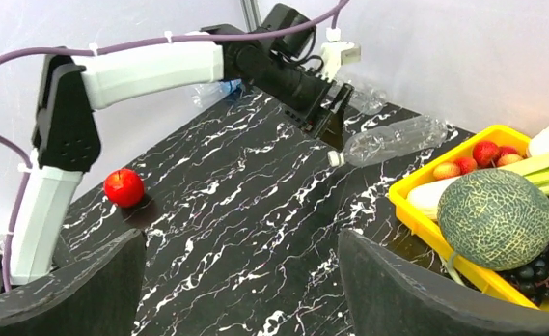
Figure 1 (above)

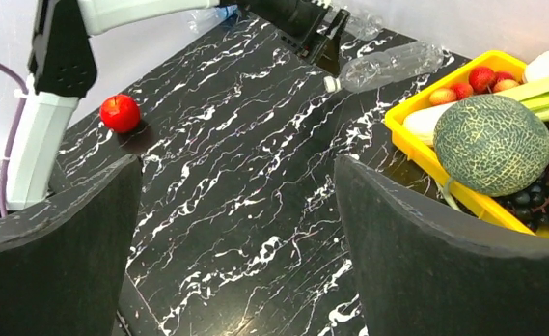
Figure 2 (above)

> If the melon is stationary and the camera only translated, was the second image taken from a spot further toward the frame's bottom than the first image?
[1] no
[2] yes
2
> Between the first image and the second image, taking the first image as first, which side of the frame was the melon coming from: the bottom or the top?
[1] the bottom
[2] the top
1
